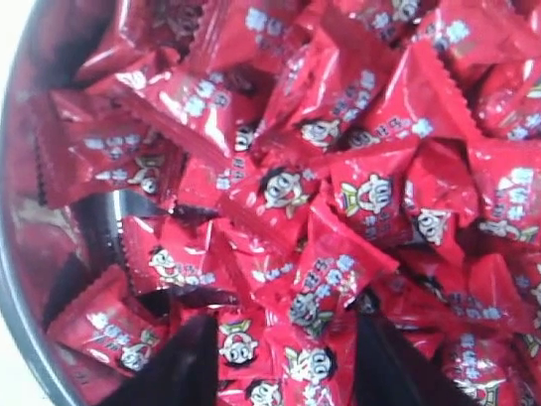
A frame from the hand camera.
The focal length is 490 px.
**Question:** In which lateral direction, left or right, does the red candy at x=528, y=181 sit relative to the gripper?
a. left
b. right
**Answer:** b

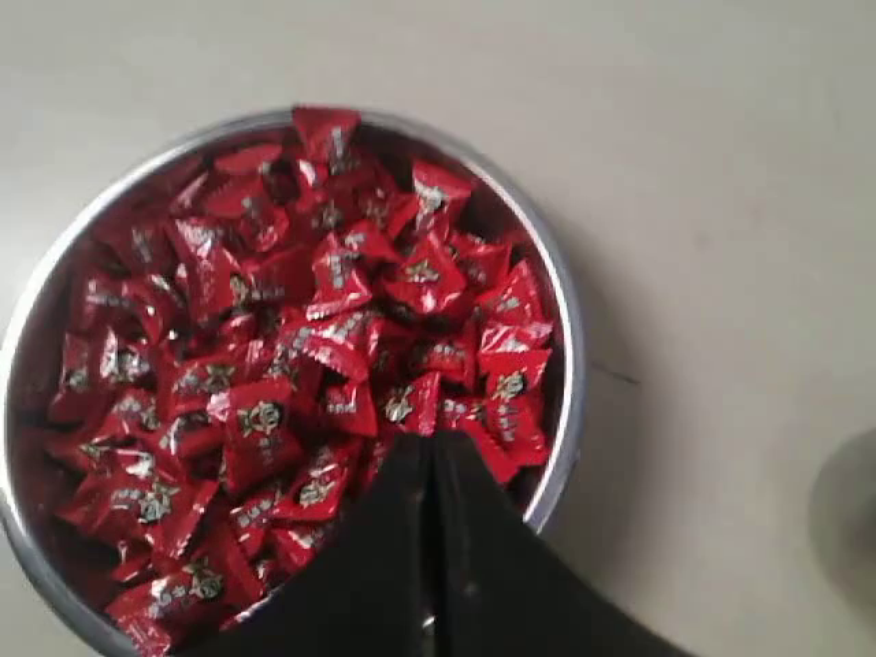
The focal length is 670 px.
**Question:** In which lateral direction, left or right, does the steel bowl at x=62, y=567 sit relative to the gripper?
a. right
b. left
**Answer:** b

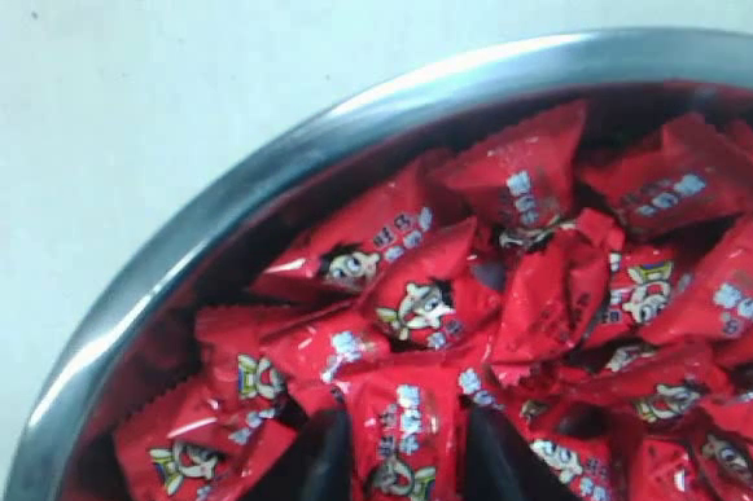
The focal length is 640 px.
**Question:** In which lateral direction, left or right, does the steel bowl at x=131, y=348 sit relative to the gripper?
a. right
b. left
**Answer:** b

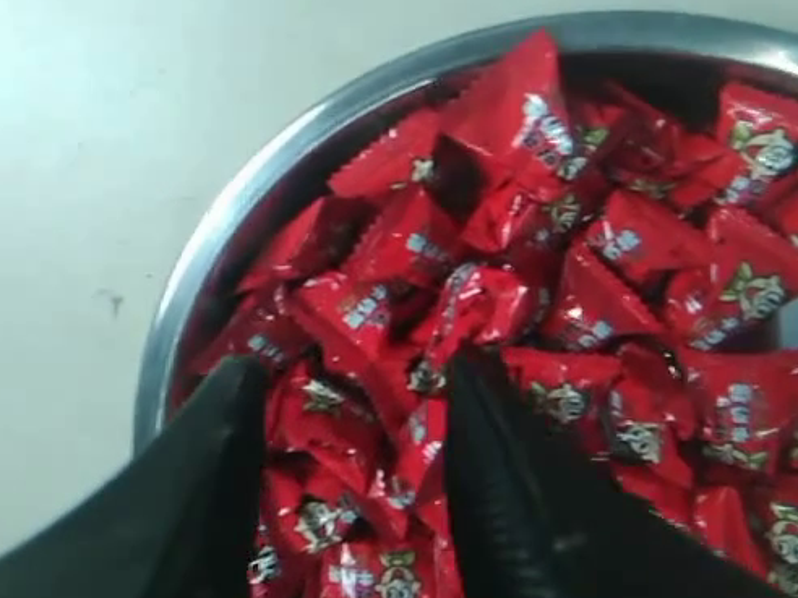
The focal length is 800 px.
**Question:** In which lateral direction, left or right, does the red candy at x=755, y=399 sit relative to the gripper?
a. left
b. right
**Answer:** b

